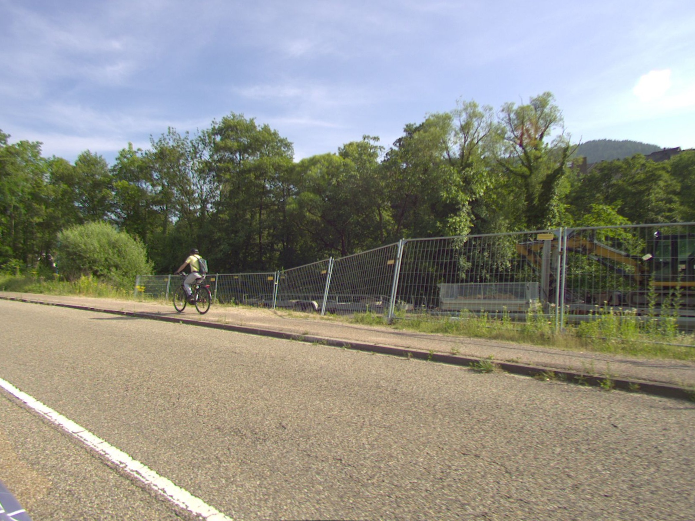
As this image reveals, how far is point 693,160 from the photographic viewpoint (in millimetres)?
60451

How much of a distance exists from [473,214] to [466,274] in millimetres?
3291

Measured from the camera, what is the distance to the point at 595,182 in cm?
5725

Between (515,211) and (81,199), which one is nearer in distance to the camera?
(515,211)

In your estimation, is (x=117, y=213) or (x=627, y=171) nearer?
(x=117, y=213)

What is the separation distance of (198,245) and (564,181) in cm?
2351

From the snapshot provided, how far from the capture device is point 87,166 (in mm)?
39168

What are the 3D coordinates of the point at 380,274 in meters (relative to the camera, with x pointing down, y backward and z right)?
(0.82, -27.28, 2.06)

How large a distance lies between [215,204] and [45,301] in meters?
17.1

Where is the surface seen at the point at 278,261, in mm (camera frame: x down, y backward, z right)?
(84, -33311, -5356)

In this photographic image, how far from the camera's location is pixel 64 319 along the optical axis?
11820 mm

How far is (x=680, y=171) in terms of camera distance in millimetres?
61041

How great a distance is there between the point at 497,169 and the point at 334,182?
10.7 m

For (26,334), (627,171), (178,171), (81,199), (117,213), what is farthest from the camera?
(627,171)

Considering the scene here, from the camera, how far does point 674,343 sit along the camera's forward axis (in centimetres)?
677

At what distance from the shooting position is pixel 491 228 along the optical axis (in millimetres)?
23518

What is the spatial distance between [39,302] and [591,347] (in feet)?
61.2

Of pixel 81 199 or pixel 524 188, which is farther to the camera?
pixel 81 199

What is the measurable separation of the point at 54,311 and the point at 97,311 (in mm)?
2072

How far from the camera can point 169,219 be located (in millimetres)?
39602

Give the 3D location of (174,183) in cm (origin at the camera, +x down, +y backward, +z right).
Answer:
(-675, -3807, -1550)

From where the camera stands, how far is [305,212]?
29.3 m

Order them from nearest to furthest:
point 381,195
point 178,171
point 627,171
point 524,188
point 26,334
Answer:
point 26,334 → point 381,195 → point 524,188 → point 178,171 → point 627,171
